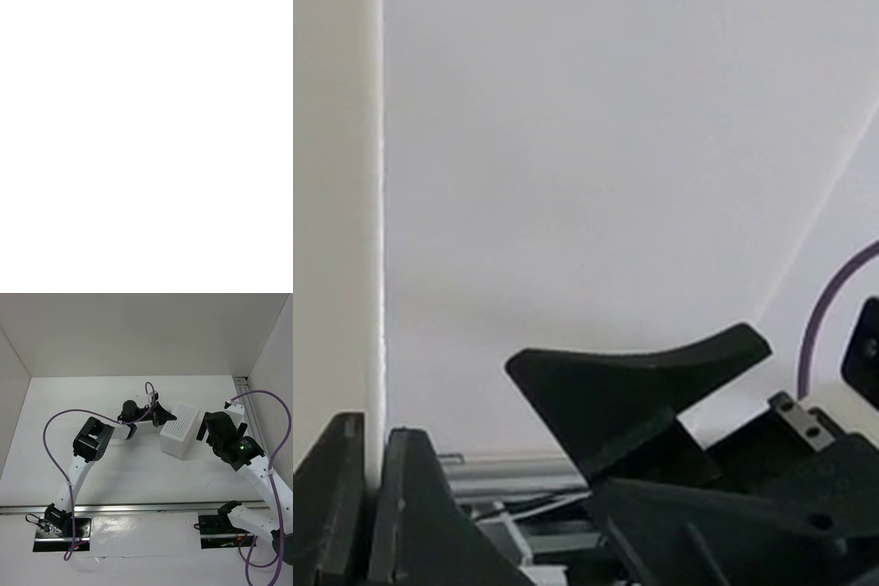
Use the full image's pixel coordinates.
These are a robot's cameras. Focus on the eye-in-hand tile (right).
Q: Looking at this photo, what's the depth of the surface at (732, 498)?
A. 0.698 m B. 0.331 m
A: B
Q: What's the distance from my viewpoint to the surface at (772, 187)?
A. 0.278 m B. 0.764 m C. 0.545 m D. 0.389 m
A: B
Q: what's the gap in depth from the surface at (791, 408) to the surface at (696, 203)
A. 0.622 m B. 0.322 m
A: B
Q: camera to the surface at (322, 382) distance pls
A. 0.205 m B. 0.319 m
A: A
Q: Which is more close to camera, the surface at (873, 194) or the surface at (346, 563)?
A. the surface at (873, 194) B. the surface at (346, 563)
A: B
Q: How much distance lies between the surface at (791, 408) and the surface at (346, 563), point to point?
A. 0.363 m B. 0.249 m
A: A
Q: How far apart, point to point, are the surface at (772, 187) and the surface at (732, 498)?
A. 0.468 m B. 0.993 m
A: A
